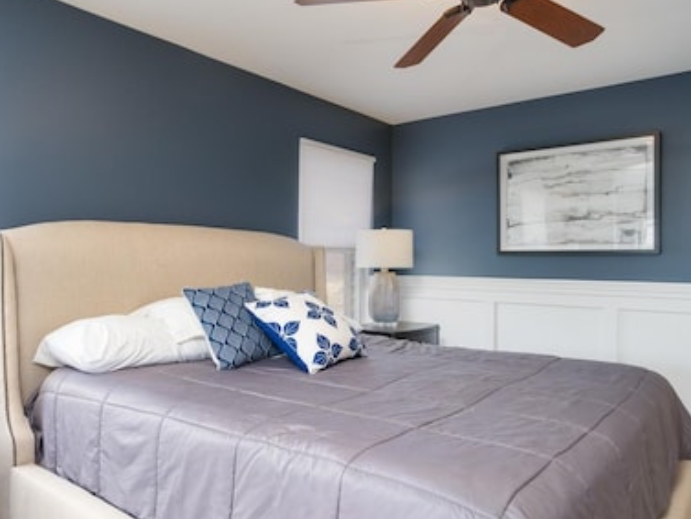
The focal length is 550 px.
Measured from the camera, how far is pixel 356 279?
191 inches

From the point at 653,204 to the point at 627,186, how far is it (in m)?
0.21

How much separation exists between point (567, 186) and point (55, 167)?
3.53 metres

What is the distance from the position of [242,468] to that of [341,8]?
91.0 inches

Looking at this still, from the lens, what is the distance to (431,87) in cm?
414

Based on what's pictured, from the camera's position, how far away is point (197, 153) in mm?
3340

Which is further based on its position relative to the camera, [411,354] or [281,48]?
[281,48]

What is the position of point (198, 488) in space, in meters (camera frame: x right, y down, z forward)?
(-0.41, 0.64, 1.46)

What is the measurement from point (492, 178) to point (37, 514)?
13.0ft

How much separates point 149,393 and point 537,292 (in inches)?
133

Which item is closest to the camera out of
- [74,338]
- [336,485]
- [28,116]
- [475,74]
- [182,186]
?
[336,485]

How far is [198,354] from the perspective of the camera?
7.96 ft

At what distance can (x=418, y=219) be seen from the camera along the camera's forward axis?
5059 mm

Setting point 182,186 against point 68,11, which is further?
point 182,186

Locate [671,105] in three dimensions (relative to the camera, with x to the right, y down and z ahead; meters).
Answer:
(2.16, -1.02, 3.98)

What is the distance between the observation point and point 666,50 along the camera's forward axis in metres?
3.53

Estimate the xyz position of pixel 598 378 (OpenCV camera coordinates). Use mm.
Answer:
(976, 471, 2248)

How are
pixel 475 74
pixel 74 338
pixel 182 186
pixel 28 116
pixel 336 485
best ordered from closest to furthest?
pixel 336 485
pixel 74 338
pixel 28 116
pixel 182 186
pixel 475 74

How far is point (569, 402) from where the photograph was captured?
6.02 ft

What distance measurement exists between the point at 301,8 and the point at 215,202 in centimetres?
128

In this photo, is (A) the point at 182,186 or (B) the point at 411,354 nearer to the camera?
(B) the point at 411,354

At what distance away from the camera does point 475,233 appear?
4756 millimetres

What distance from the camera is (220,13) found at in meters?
2.83
